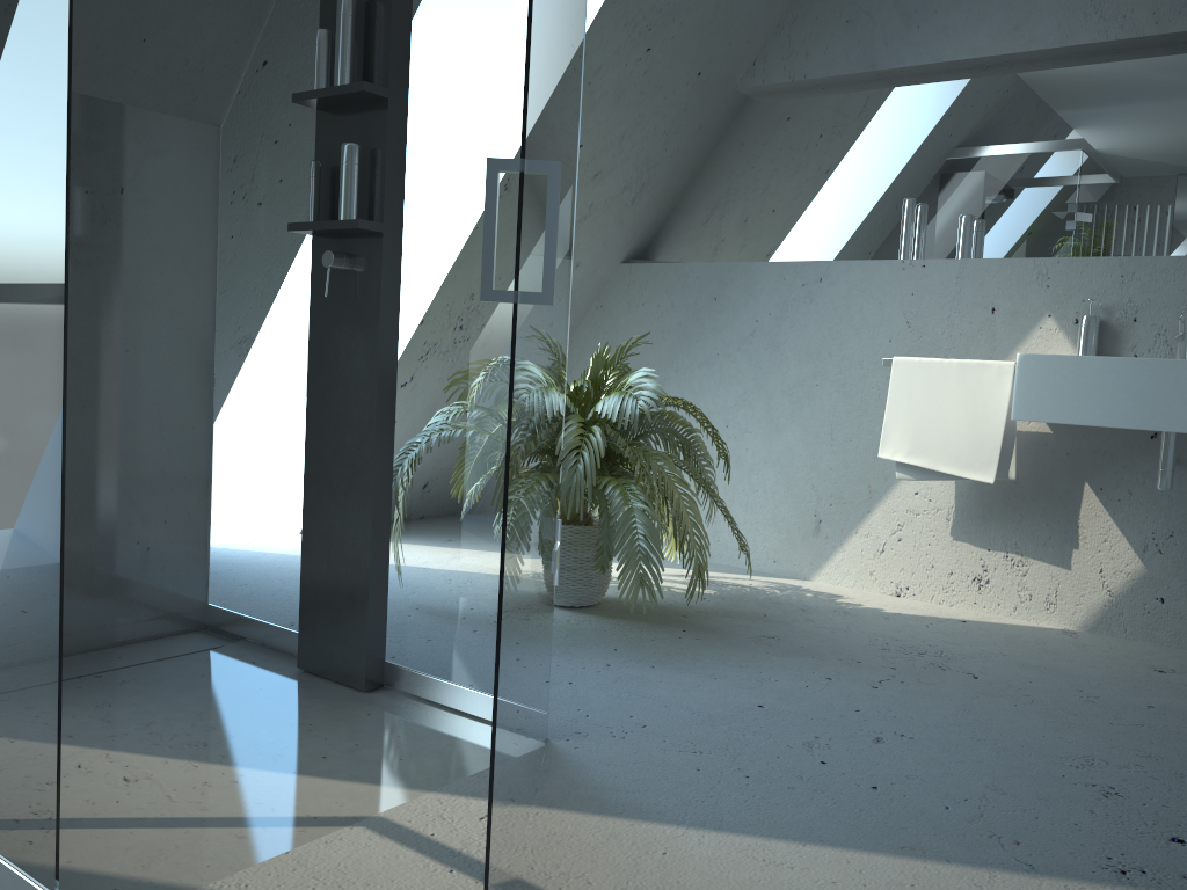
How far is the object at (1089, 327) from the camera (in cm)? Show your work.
Opposite edges: (1091, 299), (1087, 356)
True span ≈ 18.4 cm
Span in pixels = √((1091 - 1087)² + (356 - 299)²) = 57 px
Focal length ≈ 1030 px
Distance from the camera = focal length × true span / span in pixels = 1030 × 18.4 / 57 = 332.5 cm
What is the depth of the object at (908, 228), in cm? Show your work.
Opposite edges: (909, 197), (904, 259)
True span ≈ 22.8 cm
Span in pixels = √((909 - 904)² + (259 - 197)²) = 62 px
Distance from the camera = focal length × true span / span in pixels = 1030 × 22.8 / 62 = 378.8 cm
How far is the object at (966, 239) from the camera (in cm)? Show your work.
Opposite edges: (967, 214), (967, 258)
True span ≈ 15.6 cm
Span in pixels = 258 - 214 = 44 px
Distance from the camera = focal length × true span / span in pixels = 1030 × 15.6 / 44 = 365.2 cm
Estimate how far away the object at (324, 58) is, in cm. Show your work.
Opposite edges: (325, 28), (322, 88)
True span ≈ 13.8 cm
Span in pixels = √((325 - 322)² + (88 - 28)²) = 60 px
Distance from the camera = focal length × true span / span in pixels = 1030 × 13.8 / 60 = 236.9 cm
